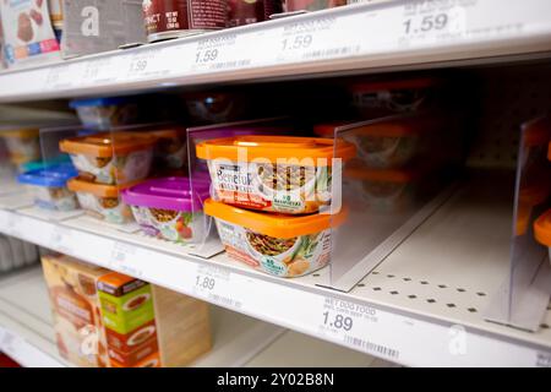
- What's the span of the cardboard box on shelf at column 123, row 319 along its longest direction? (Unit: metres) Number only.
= 0.223
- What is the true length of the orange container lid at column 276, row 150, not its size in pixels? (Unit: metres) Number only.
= 0.140
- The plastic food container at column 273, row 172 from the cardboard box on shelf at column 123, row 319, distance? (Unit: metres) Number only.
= 0.318
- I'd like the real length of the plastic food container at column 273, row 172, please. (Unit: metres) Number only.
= 0.127
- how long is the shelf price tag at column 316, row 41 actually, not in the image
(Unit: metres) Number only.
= 0.063
